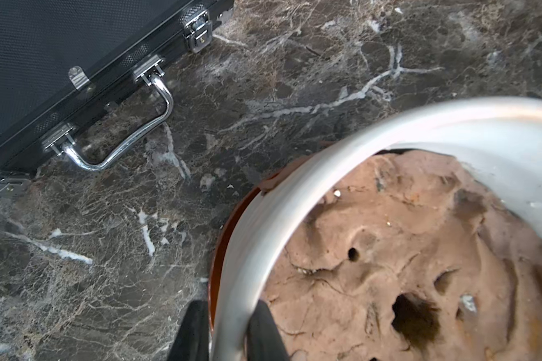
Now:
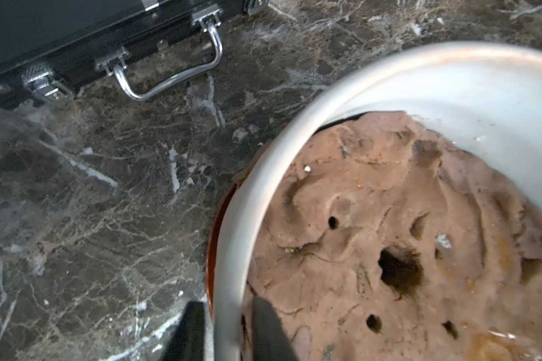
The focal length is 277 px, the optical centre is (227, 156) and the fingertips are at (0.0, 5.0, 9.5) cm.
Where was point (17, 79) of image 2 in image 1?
out of view
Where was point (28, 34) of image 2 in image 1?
out of view
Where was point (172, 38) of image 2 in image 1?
[119, 97]
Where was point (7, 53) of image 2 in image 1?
out of view
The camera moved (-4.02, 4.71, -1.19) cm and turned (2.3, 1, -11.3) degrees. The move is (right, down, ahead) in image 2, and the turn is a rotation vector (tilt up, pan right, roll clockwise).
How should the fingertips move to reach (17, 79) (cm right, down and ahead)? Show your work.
Same point in image 1: out of view, so can't triangulate
Depth ≈ 21.5 cm
Right of the camera ≈ -16.3 cm
Down from the camera ≈ -5.6 cm
From the fingertips = (right, down, depth) − fingertips = (-16.3, -5.6, 21.5) − (0.0, 5.0, 9.5) = (-16.3, -10.6, 12.0) cm
Between the fingers? no
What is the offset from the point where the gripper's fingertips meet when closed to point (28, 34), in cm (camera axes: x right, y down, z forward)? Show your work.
Same point in image 1: out of view, so can't triangulate
Depth ≈ 20.9 cm
Right of the camera ≈ -15.1 cm
Down from the camera ≈ -8.6 cm
From the fingertips = (right, down, depth) − fingertips = (-15.1, -8.6, 20.9) − (0.0, 5.0, 9.5) = (-15.1, -13.6, 11.4) cm
Between the fingers? no
